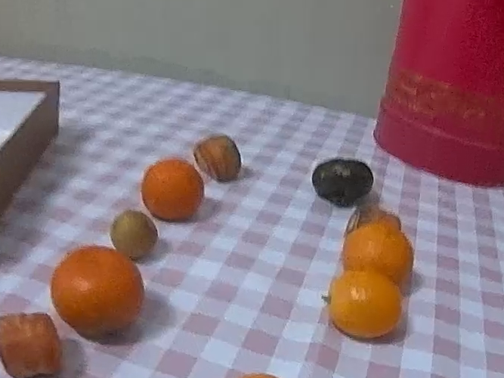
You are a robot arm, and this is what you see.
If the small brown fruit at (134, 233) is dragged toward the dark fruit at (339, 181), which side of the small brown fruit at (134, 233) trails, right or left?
Left
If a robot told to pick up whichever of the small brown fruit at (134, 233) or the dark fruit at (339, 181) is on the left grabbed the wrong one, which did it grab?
The dark fruit
